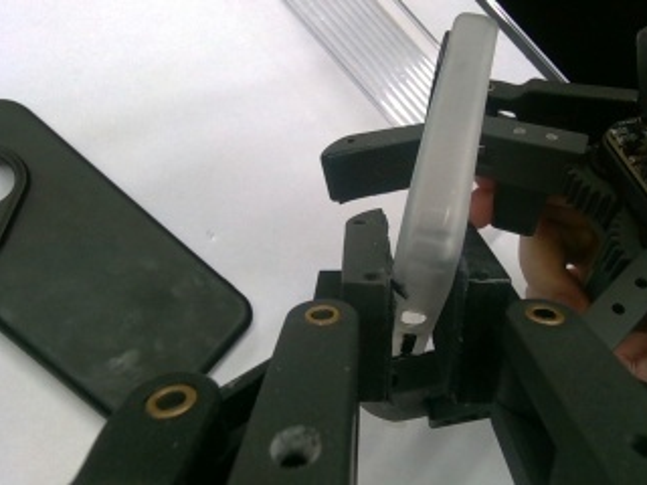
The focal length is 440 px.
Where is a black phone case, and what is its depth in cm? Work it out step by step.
Position in the image: (83, 273)
Endpoints: (3, 327), (121, 191)
Apparent span = √((121 - 3)² + (327 - 191)²) = 180 px
Actual span ≈ 7.6 cm
Depth = focal length · actual span / apparent span = 440 · 7.6 / 180 = 18.6 cm
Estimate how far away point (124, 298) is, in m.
0.196
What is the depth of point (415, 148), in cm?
15.5
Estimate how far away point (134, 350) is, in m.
0.190
